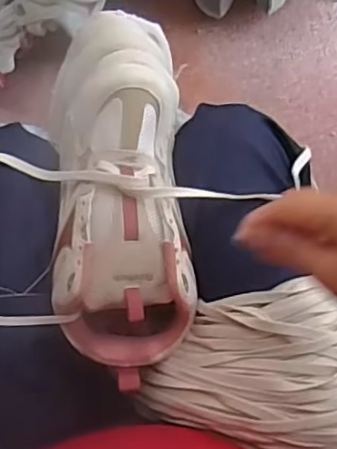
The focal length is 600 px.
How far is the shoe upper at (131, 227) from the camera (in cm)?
47.4
